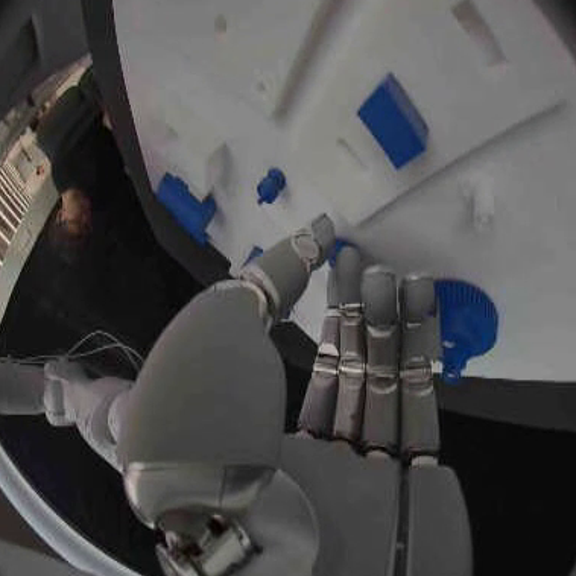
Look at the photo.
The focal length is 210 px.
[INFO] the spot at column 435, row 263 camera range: 10.4 centimetres.
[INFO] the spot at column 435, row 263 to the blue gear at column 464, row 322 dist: 3.3 centimetres.
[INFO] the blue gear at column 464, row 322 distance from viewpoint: 9.4 centimetres.
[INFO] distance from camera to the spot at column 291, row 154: 11.5 centimetres.
